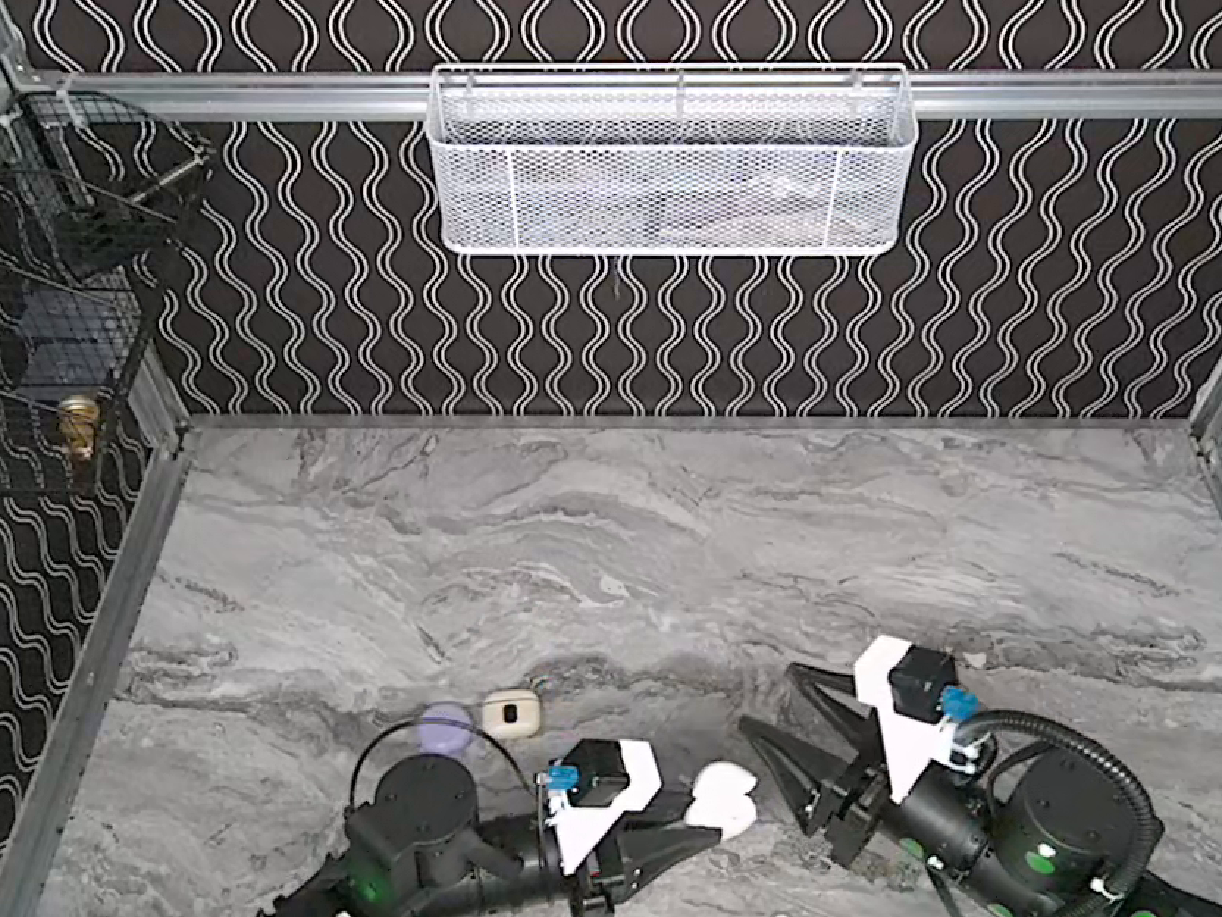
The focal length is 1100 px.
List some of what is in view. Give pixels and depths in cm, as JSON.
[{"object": "white wire mesh basket", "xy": [523, 157], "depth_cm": 103.9}, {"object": "black wire basket", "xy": [8, 359], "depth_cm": 95.5}]
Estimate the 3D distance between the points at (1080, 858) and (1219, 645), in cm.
61.5
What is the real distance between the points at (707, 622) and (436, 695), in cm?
26.5
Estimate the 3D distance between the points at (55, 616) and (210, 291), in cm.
36.2
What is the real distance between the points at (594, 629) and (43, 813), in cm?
52.6
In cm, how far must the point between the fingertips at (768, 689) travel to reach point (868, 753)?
8.6
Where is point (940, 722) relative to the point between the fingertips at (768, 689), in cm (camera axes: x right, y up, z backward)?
7.8, -0.2, 10.9
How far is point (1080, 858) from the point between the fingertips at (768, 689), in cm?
21.6
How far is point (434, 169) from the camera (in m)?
0.889
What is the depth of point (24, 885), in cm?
93.6
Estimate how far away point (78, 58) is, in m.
0.948
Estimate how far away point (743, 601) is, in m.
1.083
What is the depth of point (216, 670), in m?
1.036
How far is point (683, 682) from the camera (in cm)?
102.1
